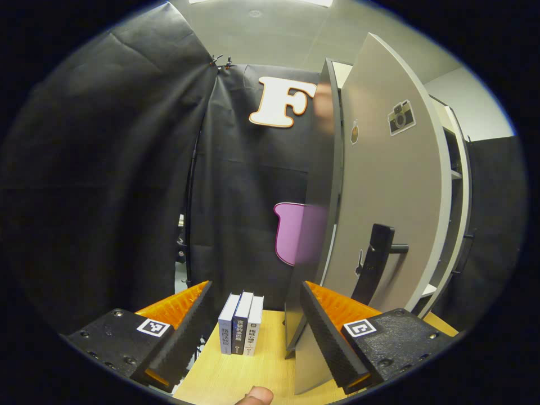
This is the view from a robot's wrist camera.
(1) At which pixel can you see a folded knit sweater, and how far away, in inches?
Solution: I don't see any folded knit sweater in this image.
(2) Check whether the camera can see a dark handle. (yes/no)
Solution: yes
